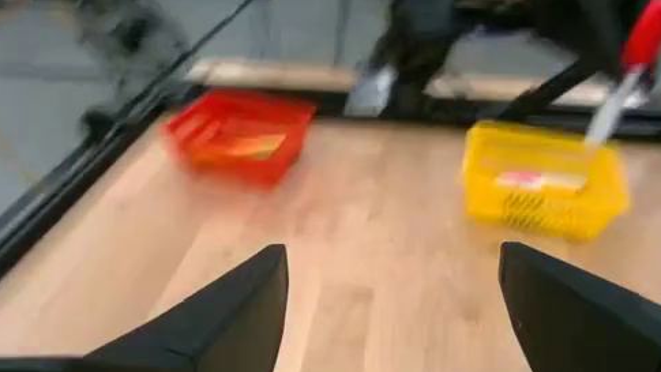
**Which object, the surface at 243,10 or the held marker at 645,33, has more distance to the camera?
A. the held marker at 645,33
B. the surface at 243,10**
B

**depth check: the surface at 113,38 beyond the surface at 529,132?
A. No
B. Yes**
B

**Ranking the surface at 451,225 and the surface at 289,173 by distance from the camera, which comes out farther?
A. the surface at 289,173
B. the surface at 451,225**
A

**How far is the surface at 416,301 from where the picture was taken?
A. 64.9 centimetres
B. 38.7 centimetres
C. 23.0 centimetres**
B

